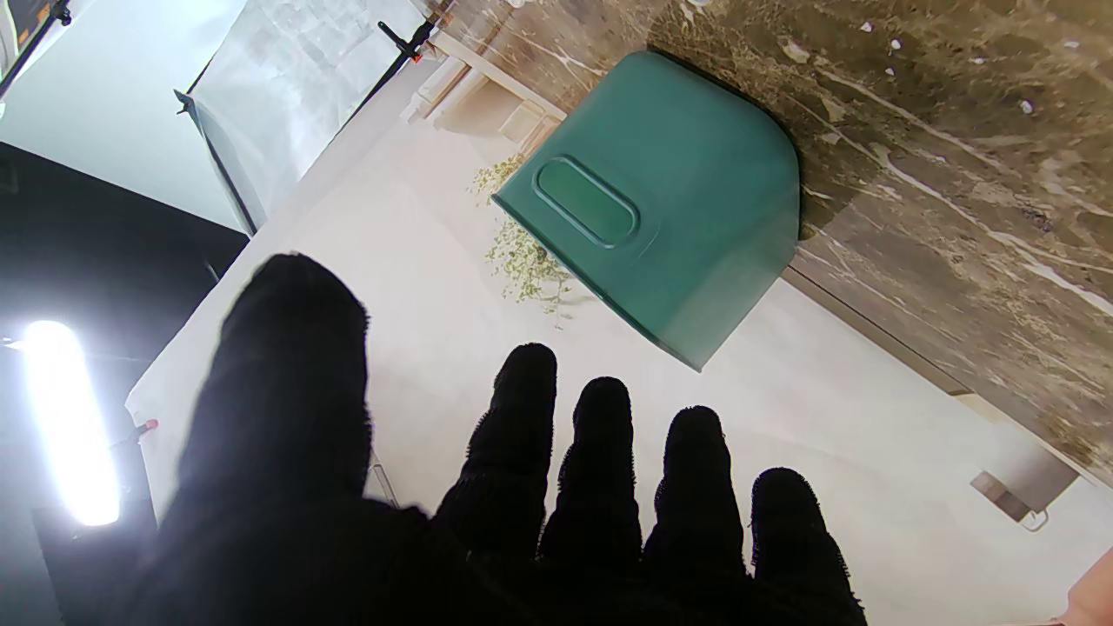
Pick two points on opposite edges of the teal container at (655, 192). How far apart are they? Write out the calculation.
Real size ≈ 14.3 cm
Edges: (591, 289), (755, 106)
Size in pixels = sqrt((755 - 591)^2 + (289 - 106)^2) = 246 px
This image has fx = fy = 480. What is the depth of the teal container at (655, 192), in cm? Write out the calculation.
Depth = focal length * real size / size in pixels = 480 * 14.3 / 246 = 27.9 cm
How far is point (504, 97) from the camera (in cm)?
90.3
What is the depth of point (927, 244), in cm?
27.2
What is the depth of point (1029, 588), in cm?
41.8
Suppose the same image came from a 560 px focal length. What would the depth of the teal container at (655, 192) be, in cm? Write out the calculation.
Depth = focal length * real size / size in pixels = 560 * 14.3 / 246 = 32.6 cm
